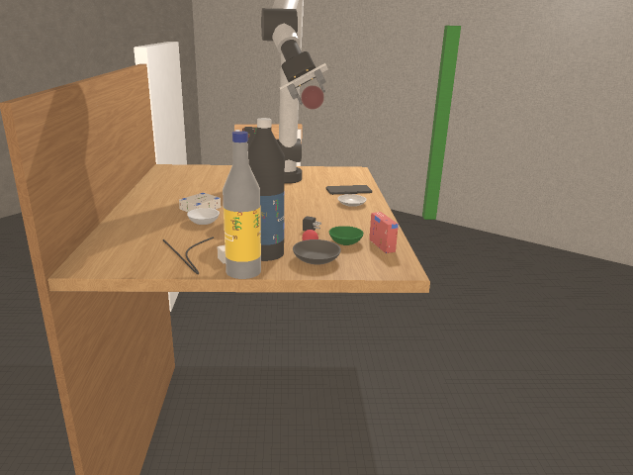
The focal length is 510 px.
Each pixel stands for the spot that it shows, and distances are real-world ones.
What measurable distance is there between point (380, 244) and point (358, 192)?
0.43 meters

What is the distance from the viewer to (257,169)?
42.16 inches

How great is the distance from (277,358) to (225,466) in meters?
0.64

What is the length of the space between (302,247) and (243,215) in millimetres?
220

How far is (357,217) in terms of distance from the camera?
4.706 feet

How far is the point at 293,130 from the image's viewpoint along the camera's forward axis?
1654mm

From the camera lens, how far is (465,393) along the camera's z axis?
2.17 m

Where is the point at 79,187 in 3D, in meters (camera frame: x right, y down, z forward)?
(-0.565, -0.119, 1.198)

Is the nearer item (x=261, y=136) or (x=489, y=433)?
(x=261, y=136)

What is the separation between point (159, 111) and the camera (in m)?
2.41

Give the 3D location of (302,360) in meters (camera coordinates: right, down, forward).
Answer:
(-0.067, 0.566, 2.340)

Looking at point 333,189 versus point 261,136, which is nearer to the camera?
point 261,136

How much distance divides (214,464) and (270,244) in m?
1.04

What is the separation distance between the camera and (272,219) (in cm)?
111.8

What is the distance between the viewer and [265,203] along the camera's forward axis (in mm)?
1099

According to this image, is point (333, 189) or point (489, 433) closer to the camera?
point (333, 189)

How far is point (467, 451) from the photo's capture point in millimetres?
1875
